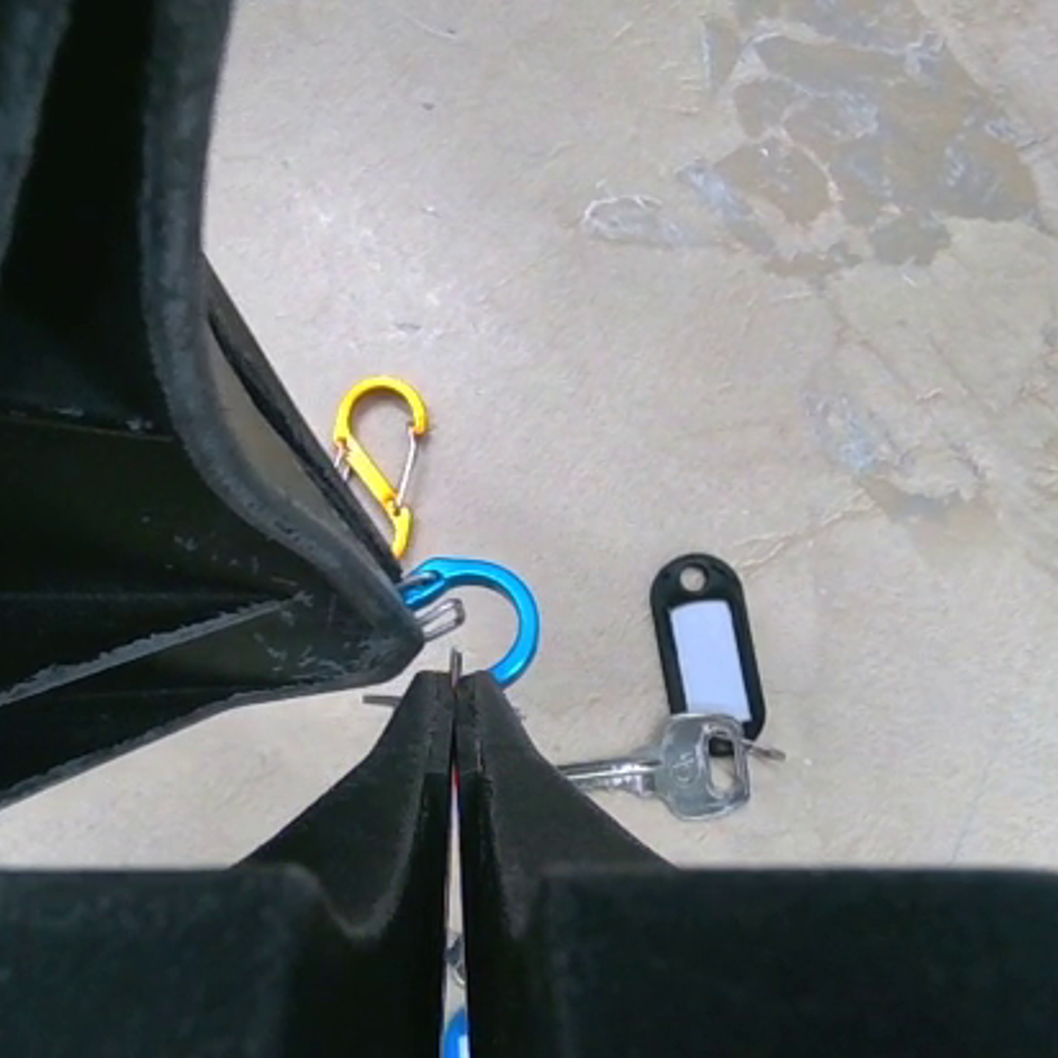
(1) The black-and-white-tagged key at (x=697, y=602): how wide? Roughly is fine.
Solution: 0.02 m
(2) Need to know how long the black-and-white-tagged key at (x=697, y=602) is before moving on. Roughly is fine.
Solution: 0.04 m
(3) What distance separates the black-and-white-tagged key at (x=697, y=602) from the camera? Roughly is fine.
Solution: 0.24 m
